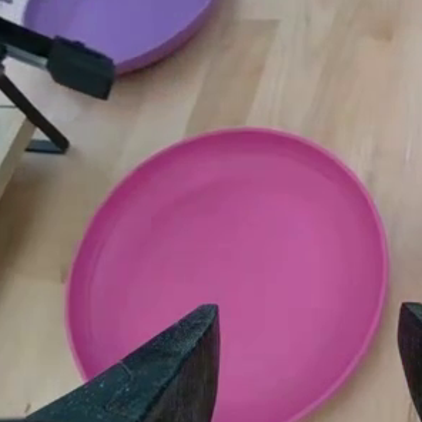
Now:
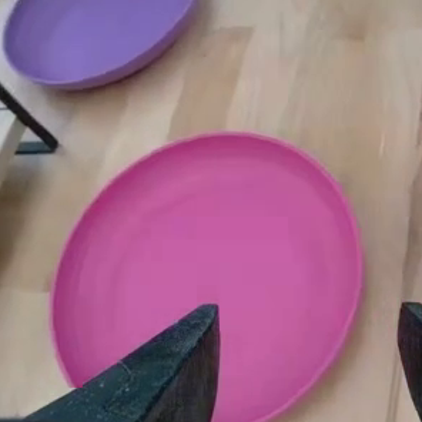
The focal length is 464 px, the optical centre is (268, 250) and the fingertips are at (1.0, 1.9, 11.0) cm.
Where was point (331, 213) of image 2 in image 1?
[355, 214]
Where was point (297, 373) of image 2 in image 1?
[319, 376]
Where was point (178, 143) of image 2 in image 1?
[200, 137]
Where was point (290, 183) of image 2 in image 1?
[313, 182]
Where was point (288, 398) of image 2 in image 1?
[310, 401]
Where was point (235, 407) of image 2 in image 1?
[255, 408]
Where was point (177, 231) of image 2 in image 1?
[195, 227]
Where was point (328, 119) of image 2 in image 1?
[353, 119]
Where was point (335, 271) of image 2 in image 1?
[359, 275]
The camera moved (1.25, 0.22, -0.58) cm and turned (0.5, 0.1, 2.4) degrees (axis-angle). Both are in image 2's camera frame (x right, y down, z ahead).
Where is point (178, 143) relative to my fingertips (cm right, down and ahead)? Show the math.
Match in image 1: (200, 137)
Lens distortion: small
With the camera's turn undone = (200, 137) rotated by (-0.5, -0.1, -2.4) degrees = (195, 144)
Parallax in x = 195 − 178 = 17 px
Pixels from centre = 195 − 268 = -73 px
Depth = (focal length × move right − pixels from centre × move ahead) ÷ parallax = (464 × 1.25 − (-73) × (-0.58)) ÷ 17 = (580 − 42.34) ÷ 17 = 537.66 ÷ 17 = 31.6 cm
Right of the camera = (x − centre x) × depth ÷ focal length = (178 − 268) × 31.6 ÷ 464 = -6.1 cm
Down from the camera = (y − centre y) × depth ÷ focal length = (143 − 250) × 31.6 ÷ 464 = -7.3 cm
From the fingertips = (right, down, depth) − fingertips = (-6.1, -7.3, 31.6) − (1.0, 1.9, 11.0) = (-7.1, -9.2, 20.6) cm
Between the fingers? no
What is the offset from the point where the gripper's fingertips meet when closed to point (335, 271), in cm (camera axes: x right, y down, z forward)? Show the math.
Match in image 1: (359, 275)
Lens distortion: small
With the camera's turn undone = (359, 275) rotated by (-0.5, -0.1, -2.4) degrees = (359, 275)
Parallax in x = 359 − 335 = 24 px
Pixels from centre = 359 − 268 = 91 px
Depth = (focal length × move right − pixels from centre × move ahead) ÷ parallax = (464 × 1.25 − 91 × (-0.58)) ÷ 24 = (580 − (-52.78)) ÷ 24 = 632.78 ÷ 24 = 26.4 cm
Right of the camera = (x − centre x) × depth ÷ focal length = (335 − 268) × 26.4 ÷ 464 = 3.8 cm
Down from the camera = (y − centre y) × depth ÷ focal length = (271 − 250) × 26.4 ÷ 464 = 1.2 cm
From the fingertips = (right, down, depth) − fingertips = (3.8, 1.2, 26.4) − (1.0, 1.9, 11.0) = (2.8, -0.7, 15.4) cm
Between the fingers? no
